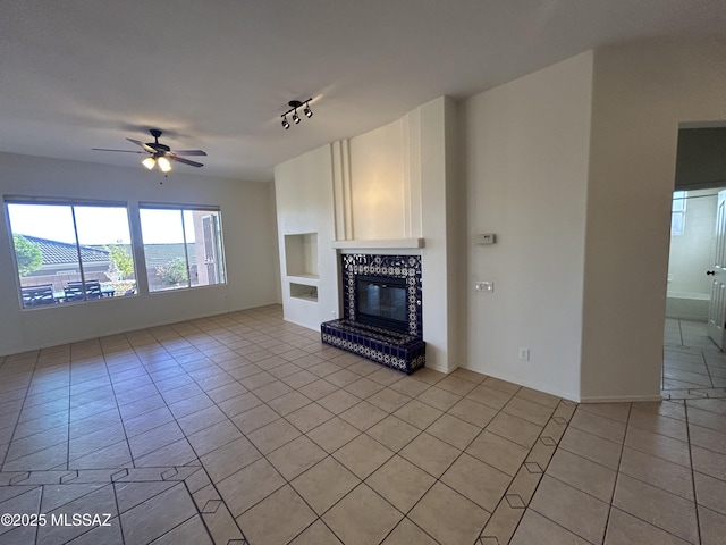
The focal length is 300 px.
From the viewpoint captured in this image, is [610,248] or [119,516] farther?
[610,248]

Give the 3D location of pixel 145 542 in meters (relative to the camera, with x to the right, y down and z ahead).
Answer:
(-1.15, 1.43, 1.57)

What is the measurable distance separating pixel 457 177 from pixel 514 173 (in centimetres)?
58

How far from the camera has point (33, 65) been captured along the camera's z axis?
2271 mm

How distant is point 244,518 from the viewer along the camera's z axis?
1.69 meters

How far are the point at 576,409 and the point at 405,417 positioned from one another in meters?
1.49

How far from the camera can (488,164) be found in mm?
3061

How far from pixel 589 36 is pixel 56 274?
7.44 meters

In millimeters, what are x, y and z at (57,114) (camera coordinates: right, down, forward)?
(-3236, -1675, 3133)

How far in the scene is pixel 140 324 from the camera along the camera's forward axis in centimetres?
563

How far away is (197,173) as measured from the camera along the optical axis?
19.9ft

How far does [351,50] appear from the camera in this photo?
89.5 inches

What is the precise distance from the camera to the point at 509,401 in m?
2.75

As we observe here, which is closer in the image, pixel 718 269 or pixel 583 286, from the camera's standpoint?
pixel 583 286

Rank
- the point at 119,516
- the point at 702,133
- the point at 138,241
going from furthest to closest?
the point at 138,241
the point at 702,133
the point at 119,516

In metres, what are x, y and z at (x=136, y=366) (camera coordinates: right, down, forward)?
(-3.02, 1.25, 3.95)

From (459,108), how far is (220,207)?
5.36 metres

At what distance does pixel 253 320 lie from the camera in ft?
19.7

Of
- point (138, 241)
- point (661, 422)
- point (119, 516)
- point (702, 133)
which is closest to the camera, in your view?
point (119, 516)

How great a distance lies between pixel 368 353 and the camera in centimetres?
378

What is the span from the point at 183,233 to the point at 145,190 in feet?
3.27

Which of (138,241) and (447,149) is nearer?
(447,149)

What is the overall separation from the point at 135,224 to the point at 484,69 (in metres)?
6.10
